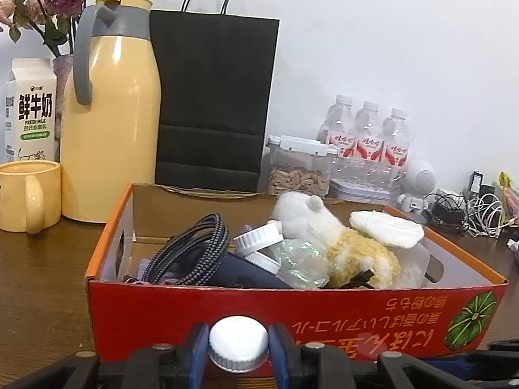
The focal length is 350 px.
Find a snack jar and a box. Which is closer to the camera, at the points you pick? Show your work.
Snack jar: at (301, 163), depth ≈ 57.1 cm
Box: at (443, 317), depth ≈ 23.6 cm
Comparison: 23.6 < 57.1
Closer to the camera: box
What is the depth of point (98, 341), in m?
0.188
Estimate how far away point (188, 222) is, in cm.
40.6
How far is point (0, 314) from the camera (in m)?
0.236
